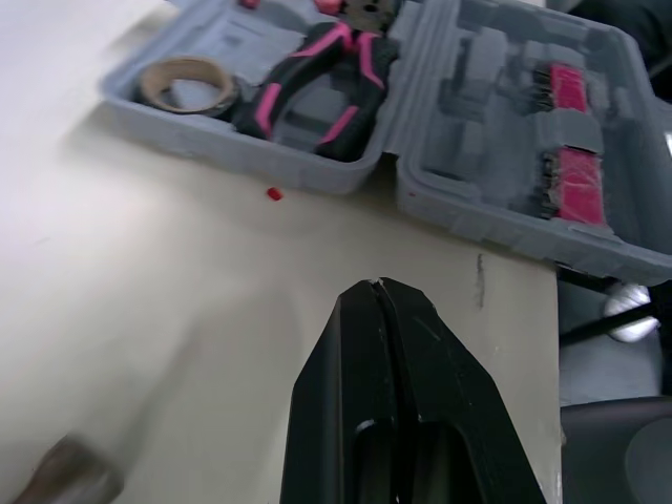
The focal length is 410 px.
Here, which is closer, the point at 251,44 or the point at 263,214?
the point at 263,214

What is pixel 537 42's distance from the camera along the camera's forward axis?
0.777 ft

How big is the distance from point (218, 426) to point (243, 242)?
64 millimetres

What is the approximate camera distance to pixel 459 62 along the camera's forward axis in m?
0.22

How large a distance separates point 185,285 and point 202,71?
0.338 feet

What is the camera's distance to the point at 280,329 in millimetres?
137

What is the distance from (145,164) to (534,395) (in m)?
0.17

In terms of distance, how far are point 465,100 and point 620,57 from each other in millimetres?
114

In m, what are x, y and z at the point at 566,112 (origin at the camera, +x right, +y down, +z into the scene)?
(0.108, -0.067, 0.194)

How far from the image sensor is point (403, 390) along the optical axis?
0.197ft

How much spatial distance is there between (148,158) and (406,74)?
12.8cm

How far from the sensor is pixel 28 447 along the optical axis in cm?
10.8

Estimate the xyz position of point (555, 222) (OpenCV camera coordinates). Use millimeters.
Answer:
(81, -12, 154)

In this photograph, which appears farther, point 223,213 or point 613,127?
point 613,127

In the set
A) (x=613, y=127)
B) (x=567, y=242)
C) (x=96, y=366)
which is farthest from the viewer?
(x=613, y=127)

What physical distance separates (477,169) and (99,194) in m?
0.15

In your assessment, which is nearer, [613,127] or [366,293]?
[366,293]

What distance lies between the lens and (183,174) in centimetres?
16.7

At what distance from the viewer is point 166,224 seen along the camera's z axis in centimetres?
15.3

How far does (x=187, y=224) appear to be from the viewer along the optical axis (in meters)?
0.15

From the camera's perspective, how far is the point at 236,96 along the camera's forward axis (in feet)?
0.59

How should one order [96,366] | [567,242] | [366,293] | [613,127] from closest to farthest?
[366,293], [96,366], [567,242], [613,127]

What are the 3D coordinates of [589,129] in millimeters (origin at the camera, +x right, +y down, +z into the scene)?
(117, -58, 191)
